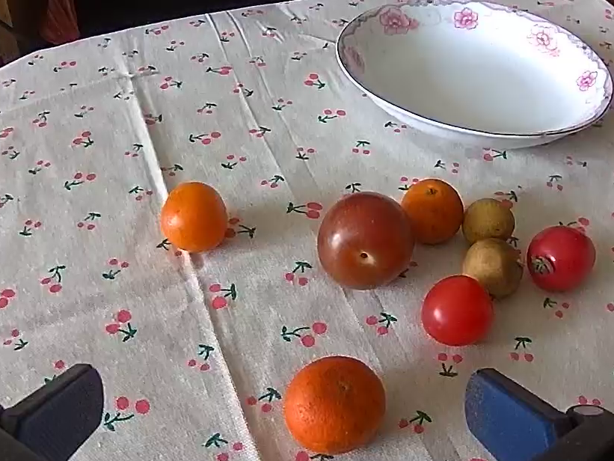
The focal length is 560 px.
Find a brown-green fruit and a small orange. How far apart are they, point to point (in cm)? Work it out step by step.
Brown-green fruit: pixel (494, 264), depth ≈ 22.7 cm
Small orange: pixel (336, 396), depth ≈ 17.9 cm
Difference in the image plane ≈ 8.4 cm
Depth difference = 22.7 - 17.9 = 4.8 cm
Distance = √(difference in the image plane² + depth difference²) = √(8.4² + 4.8²) = 9.7 cm
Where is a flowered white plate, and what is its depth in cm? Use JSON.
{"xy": [494, 75], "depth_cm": 35.9}
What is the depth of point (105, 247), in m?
0.267
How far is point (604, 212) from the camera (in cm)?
27.2
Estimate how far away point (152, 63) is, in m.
0.395
